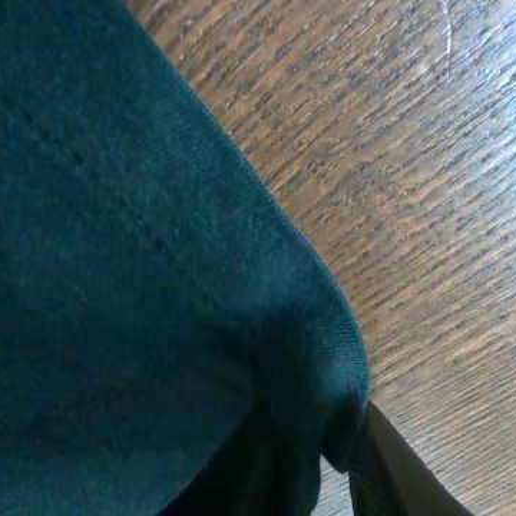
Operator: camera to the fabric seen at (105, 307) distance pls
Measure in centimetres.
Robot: The fabric seen at (105, 307) sits about 8.4 cm away.
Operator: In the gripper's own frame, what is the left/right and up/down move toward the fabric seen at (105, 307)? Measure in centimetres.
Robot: You'd go 3.7 cm to the left and 2.8 cm up.
